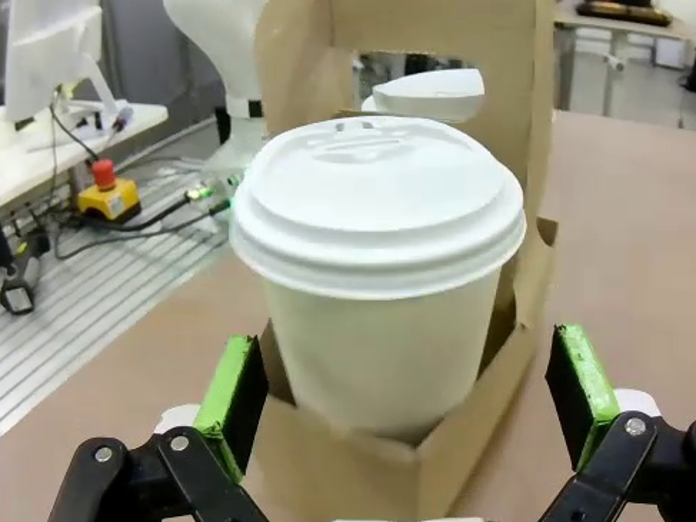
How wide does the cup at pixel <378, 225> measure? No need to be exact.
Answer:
9 cm
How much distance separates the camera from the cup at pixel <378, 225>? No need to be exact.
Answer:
13 cm
